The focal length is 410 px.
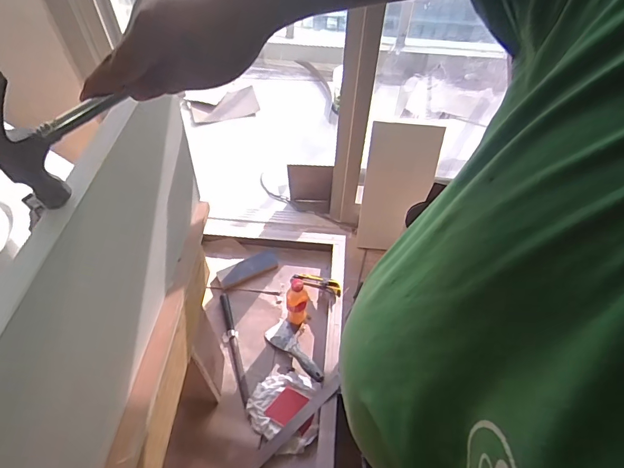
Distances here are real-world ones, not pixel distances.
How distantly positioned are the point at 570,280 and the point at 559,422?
0.218 feet

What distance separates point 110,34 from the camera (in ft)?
4.092

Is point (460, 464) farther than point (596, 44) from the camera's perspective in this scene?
Yes

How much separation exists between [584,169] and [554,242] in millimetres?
38

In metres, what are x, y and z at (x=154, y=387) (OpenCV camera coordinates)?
(-0.191, 0.187, 0.501)

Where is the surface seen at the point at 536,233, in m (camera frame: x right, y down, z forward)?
(0.118, 0.000, 0.216)

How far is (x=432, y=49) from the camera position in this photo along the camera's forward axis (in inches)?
91.56

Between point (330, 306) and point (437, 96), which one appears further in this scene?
point (437, 96)

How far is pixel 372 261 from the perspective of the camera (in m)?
1.603

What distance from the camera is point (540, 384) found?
205mm

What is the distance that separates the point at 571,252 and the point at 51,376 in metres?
0.500

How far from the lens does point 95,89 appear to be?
0.304 metres

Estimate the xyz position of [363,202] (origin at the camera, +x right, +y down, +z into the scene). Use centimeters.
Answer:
(20.5, -12.7, 164.0)

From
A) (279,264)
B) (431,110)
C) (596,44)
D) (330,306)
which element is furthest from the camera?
(431,110)

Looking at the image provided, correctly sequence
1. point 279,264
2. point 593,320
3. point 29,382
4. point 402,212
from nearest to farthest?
point 593,320
point 29,382
point 279,264
point 402,212

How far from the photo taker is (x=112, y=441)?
453 mm

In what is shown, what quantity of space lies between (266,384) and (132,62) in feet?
2.845

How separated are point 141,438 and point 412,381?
1.093ft

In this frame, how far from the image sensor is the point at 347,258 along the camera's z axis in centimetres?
165.7

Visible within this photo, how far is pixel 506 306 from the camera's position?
230 millimetres

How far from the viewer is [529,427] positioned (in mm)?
207

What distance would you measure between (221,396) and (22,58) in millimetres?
1150

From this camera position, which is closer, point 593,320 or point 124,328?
point 593,320
